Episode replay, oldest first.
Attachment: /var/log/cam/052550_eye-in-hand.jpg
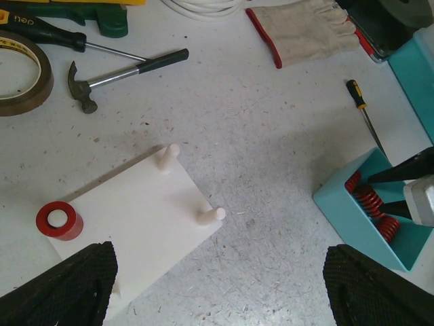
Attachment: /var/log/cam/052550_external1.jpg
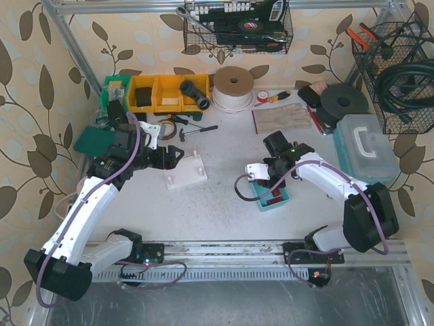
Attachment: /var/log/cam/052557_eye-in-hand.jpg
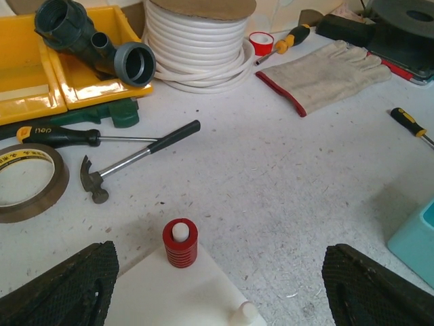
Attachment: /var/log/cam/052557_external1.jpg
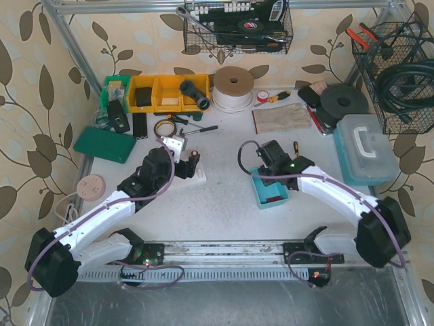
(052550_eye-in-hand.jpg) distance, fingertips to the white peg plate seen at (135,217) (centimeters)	22.0
